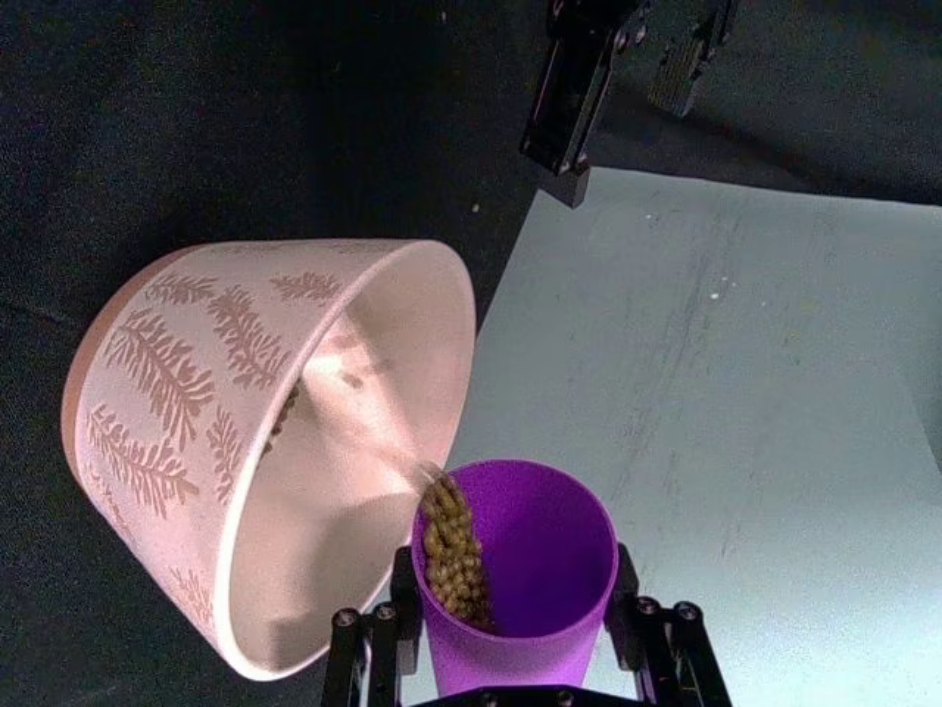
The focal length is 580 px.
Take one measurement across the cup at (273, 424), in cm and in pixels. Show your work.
Physical size ~ 12.2 cm
Opposite edges: (132, 550), (460, 259)
Size in the image = sqrt((460 - 132)**2 + (550 - 259)**2) = 438 px
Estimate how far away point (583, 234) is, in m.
0.812
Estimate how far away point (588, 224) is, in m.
0.815
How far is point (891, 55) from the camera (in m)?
0.612
